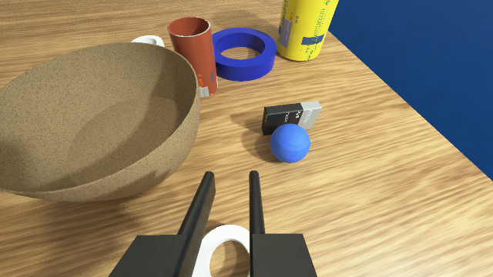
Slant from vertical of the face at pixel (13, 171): 11°
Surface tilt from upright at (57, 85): 10°
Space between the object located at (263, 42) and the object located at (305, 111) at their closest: 9 cm
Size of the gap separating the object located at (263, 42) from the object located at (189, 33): 1 cm
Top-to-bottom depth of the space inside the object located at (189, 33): 8 cm
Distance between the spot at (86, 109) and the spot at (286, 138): 23 cm
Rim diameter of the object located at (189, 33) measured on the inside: 4 cm
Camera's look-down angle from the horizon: 56°
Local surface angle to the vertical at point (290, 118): 0°
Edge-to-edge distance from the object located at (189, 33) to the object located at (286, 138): 11 cm
